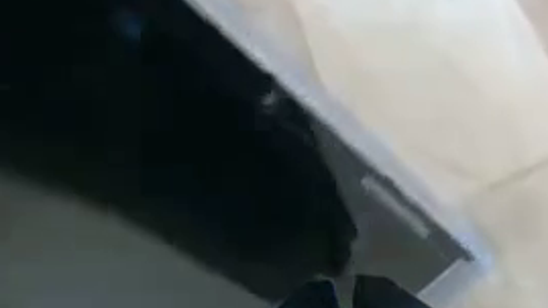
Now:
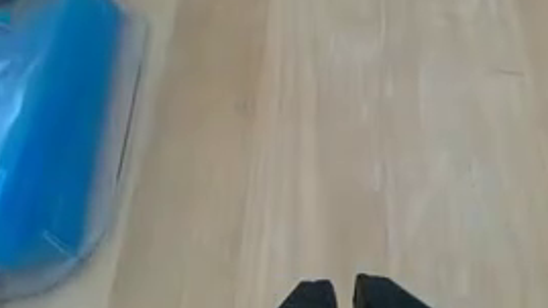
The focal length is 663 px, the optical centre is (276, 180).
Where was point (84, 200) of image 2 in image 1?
out of view
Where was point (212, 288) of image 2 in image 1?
out of view
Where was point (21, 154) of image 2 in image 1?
out of view
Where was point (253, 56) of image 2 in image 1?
out of view
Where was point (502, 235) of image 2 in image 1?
out of view
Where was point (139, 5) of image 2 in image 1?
out of view
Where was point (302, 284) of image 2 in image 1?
on the gripper
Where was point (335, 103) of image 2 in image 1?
out of view
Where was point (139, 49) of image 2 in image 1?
out of view
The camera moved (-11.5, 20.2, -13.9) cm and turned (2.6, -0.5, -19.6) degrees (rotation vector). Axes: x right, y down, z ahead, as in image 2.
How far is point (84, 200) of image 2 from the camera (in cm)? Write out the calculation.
In image 1: out of view, so can't triangulate
Depth by eye ≈ 24.5 cm
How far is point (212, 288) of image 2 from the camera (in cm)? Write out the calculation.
In image 1: out of view, so can't triangulate
Depth by eye ≈ 20.4 cm
